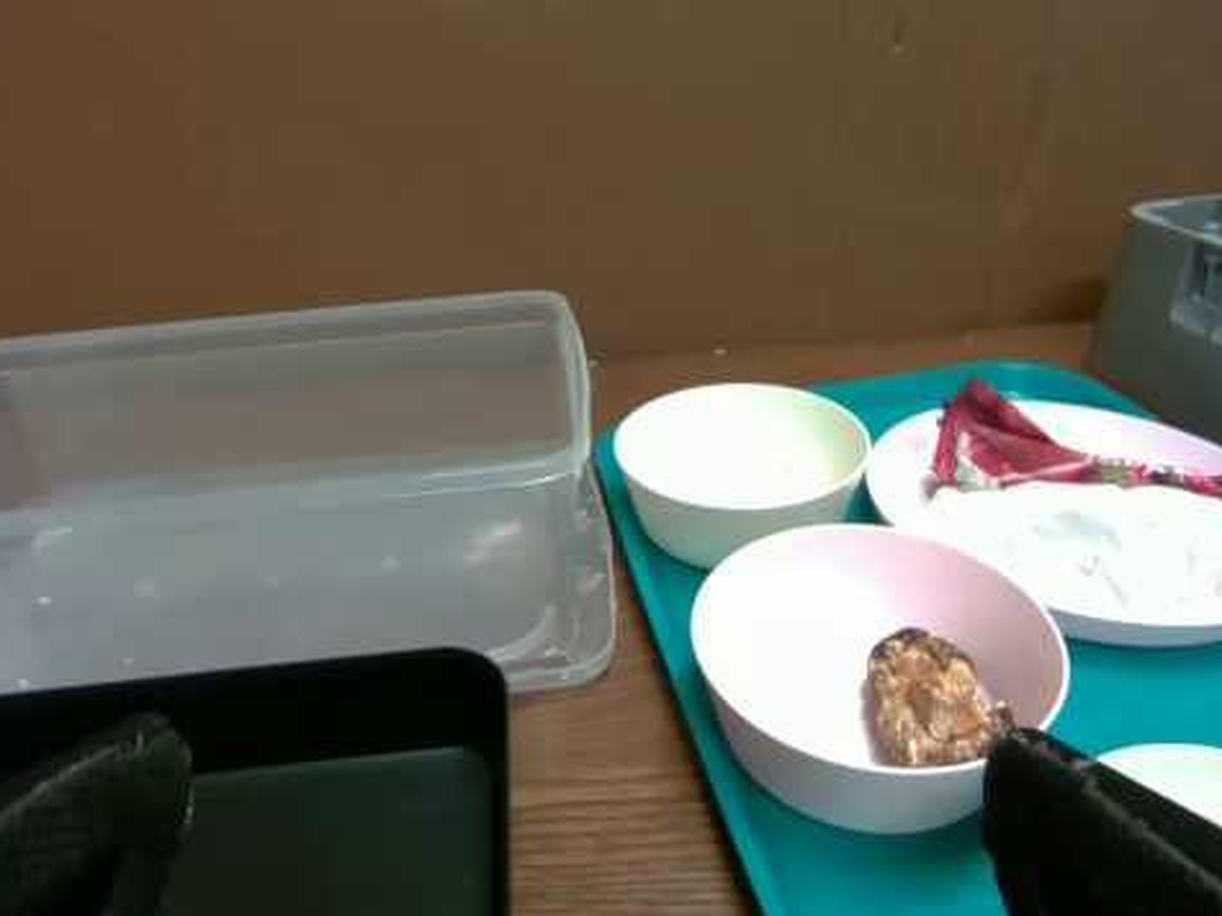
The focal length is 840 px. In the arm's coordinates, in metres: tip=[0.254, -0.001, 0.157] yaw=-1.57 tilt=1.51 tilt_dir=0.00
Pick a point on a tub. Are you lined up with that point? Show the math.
Tub: pixel (204, 503)
Where the gripper would land if it went straight down: below the picture
Gap right in the picture: about -0.133 m
Gap up in the picture: about 0.171 m
Picture right, in the arm's axes = (cos(yaw), sin(yaw)) = (cos(-1.57), sin(-1.57)) = (0.001, -1.000)
Picture up, in the arm's axes = (-sin(yaw), cos(yaw)) = (1.000, 0.001)
Move = gap right * picture right + gap up * picture up = -0.133 * (0.001, -1.000) + 0.171 * (1.000, 0.001) = (0.171, 0.133) m
Target = tip + move = (0.254, -0.001) + (0.171, 0.133) = (0.425, 0.132) m
Distance to move = sqrt(0.171^2 + 0.133^2) = 0.217 m
Lined up (within 0.02 m)? 0.217 >= 0.02, so no
